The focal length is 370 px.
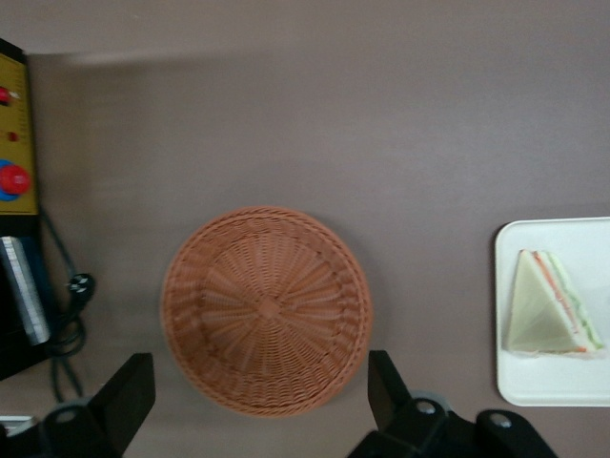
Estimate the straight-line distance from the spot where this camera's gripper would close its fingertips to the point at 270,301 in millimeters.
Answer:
388

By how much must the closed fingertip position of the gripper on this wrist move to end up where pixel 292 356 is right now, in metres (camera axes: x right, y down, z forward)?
(-0.011, 0.128, 0.382)

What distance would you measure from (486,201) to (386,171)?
0.484 ft

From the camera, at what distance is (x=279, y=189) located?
54.8 centimetres

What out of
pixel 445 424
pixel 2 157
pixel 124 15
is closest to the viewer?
pixel 445 424

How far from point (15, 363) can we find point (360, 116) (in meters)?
0.60

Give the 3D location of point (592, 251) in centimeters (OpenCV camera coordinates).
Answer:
(39.6, 2.4, 51.1)

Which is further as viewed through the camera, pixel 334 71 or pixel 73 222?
pixel 73 222

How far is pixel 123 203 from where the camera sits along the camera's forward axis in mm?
574

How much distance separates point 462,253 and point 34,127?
0.69 meters

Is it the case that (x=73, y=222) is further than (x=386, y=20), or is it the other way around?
(x=73, y=222)

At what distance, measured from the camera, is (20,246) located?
49.7 cm

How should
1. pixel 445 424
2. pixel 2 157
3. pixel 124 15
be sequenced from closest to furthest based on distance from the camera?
1. pixel 445 424
2. pixel 2 157
3. pixel 124 15

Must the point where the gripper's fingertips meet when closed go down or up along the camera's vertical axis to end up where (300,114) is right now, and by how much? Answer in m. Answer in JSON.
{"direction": "up", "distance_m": 0.227}

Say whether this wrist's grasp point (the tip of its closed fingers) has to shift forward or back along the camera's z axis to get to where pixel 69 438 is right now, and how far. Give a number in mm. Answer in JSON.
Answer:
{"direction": "back", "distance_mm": 70}

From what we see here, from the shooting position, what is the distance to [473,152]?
0.52m

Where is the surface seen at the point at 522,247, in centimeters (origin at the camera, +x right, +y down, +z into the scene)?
(30.4, 1.9, 51.9)

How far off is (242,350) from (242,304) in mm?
69

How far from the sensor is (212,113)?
0.55 meters

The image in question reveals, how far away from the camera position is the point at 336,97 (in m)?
0.53

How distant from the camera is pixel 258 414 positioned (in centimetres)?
50.9

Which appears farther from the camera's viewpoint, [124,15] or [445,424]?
[124,15]

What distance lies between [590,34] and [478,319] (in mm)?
414

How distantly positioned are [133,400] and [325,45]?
20.76 inches

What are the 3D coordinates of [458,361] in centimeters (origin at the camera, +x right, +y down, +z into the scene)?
(22.2, 18.7, 54.0)

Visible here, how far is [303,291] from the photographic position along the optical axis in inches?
21.22

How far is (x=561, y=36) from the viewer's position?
50.1 cm
